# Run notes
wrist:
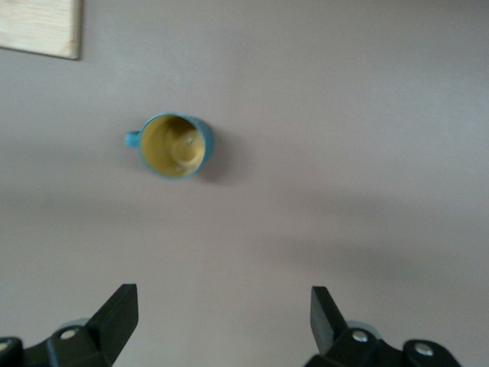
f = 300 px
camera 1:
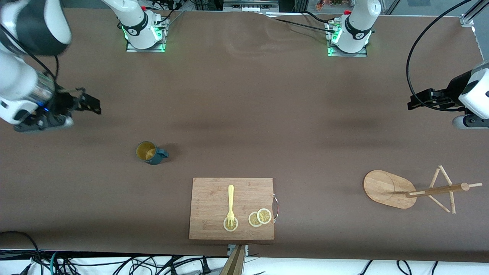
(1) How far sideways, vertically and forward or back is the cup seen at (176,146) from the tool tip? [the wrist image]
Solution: 9.3 centimeters left; 8.4 centimeters up; 30.2 centimeters forward
